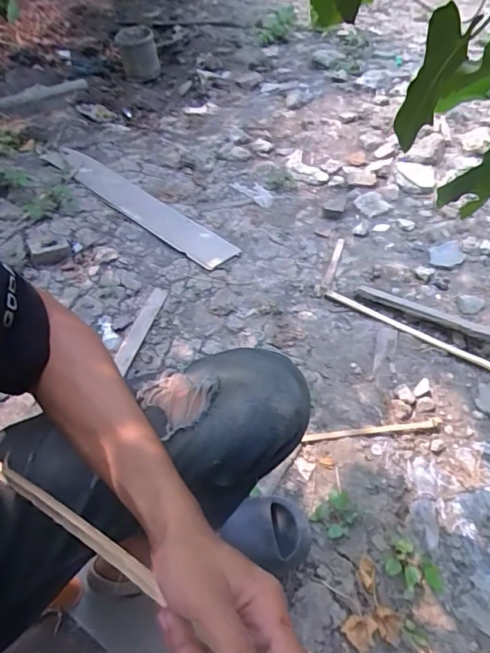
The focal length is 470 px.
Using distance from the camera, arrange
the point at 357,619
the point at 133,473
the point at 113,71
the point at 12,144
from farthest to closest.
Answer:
1. the point at 113,71
2. the point at 12,144
3. the point at 357,619
4. the point at 133,473

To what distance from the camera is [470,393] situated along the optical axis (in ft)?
3.329

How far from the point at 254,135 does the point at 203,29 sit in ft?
2.910

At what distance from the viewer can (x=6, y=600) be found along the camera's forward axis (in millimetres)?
462

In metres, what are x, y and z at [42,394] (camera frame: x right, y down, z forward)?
(-0.180, 0.061, 0.423)

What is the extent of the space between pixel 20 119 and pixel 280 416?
5.904 feet

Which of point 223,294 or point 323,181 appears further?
point 323,181

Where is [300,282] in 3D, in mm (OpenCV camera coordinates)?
(143, -114, 1226)

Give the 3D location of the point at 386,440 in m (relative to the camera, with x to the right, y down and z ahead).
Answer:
(0.279, 0.226, 0.936)

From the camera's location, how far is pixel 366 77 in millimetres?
1836

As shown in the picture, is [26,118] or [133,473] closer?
[133,473]

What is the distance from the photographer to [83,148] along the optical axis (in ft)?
5.391

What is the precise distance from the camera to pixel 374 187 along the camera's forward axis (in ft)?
4.714

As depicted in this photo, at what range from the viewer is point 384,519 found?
839mm

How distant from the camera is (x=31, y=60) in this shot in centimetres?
213.8

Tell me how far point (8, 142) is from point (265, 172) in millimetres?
923

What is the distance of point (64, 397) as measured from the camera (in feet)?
1.336

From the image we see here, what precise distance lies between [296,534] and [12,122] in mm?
1746

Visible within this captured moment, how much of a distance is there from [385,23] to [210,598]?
8.902ft

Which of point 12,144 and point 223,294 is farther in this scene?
point 12,144

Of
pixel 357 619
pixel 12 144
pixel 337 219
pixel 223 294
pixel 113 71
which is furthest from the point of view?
pixel 113 71

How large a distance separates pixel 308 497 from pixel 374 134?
1.269m

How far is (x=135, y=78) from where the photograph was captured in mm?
2127
